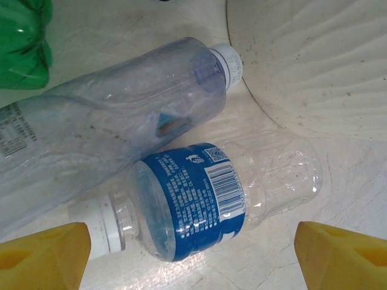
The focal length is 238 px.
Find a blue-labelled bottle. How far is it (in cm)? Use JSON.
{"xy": [199, 205], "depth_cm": 11.8}
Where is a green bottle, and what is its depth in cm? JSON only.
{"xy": [21, 42], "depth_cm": 10.0}
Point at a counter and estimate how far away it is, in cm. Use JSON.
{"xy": [338, 182], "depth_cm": 27.6}
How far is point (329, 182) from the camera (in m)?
0.268
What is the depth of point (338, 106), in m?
0.156
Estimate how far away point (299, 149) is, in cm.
24.5
